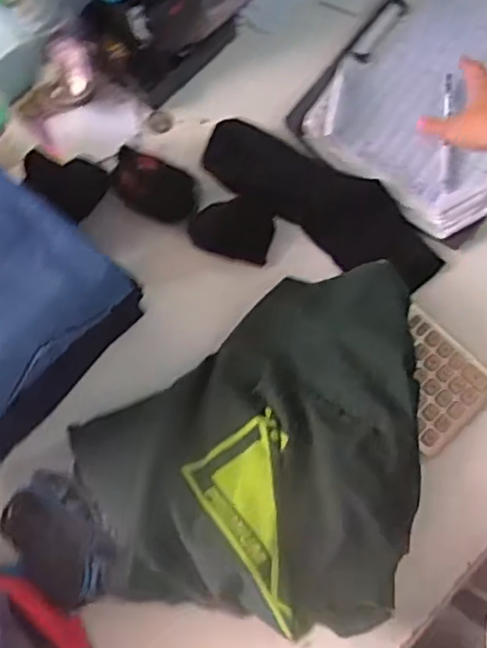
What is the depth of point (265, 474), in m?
0.554
